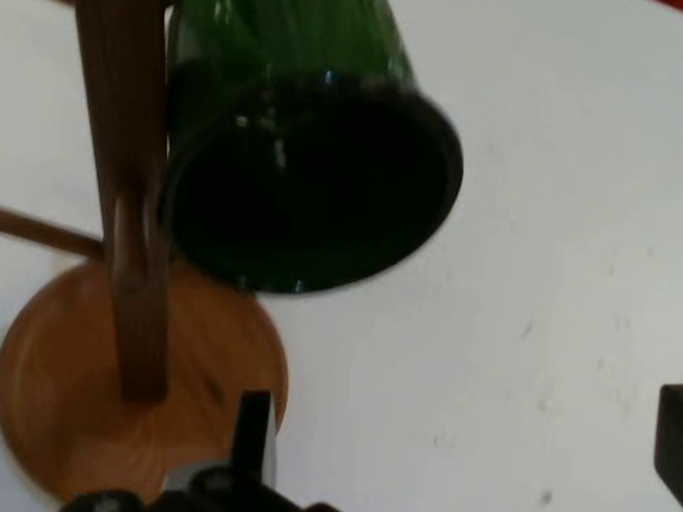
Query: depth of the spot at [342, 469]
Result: The depth is 44.9 centimeters.
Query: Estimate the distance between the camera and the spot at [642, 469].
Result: It's 47.3 centimeters away.
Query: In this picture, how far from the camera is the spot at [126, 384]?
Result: It's 42.2 centimeters away.
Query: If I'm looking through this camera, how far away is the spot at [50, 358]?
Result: Looks like 44.1 centimeters.
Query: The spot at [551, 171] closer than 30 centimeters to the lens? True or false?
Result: False.
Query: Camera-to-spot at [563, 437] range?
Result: I'd estimate 47.6 centimeters.
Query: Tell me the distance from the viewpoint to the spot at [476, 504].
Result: Approximately 44.9 centimeters.
